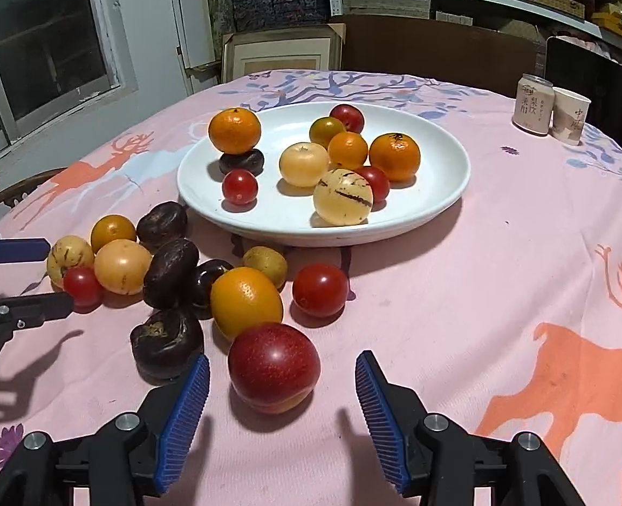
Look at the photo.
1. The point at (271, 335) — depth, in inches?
5.2 in
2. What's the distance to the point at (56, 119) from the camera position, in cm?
97.5 cm
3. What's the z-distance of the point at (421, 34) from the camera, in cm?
111.1 cm
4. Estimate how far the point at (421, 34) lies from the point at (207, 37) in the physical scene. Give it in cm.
106.8 cm
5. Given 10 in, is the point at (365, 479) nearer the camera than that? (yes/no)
yes
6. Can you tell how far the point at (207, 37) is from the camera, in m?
1.428 m
